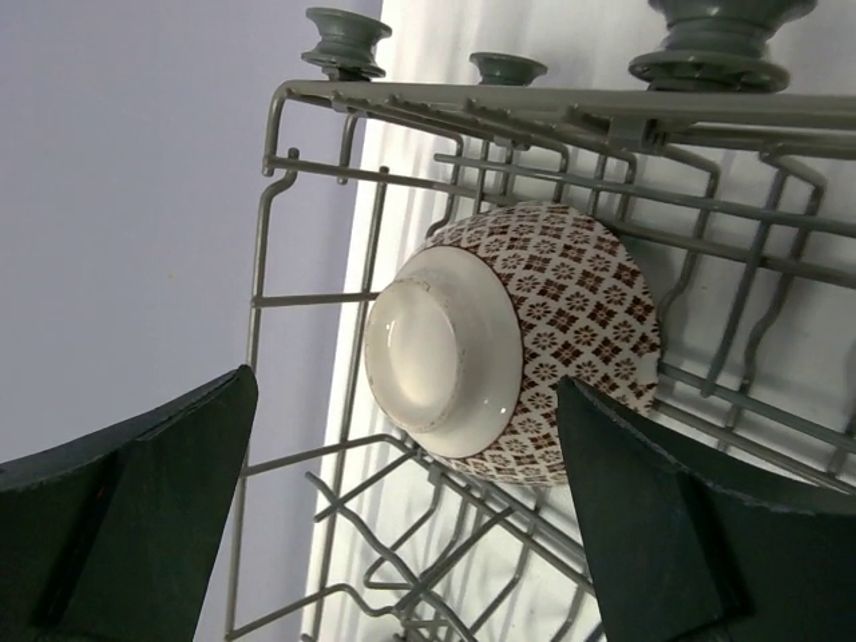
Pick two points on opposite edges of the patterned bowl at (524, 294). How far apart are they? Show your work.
Actual size ≈ 9.9 cm
Opposite edges: (411, 435), (625, 249)
Size in pixels = √((625 − 411)² + (435 − 249)²) = 284 px
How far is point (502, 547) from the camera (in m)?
0.251
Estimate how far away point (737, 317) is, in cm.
16.6
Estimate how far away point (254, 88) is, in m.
0.265
